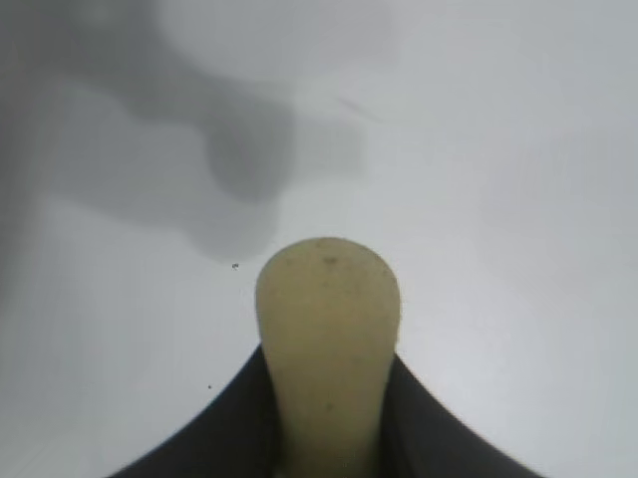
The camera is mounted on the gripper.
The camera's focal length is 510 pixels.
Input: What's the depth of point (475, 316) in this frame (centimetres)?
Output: 25.9
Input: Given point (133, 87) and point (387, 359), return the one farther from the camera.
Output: point (133, 87)
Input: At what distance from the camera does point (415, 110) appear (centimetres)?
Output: 24.8
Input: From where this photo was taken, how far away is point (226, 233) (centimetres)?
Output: 24.8
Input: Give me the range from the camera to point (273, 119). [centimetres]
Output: 24.5
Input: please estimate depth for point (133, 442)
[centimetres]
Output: 25.6
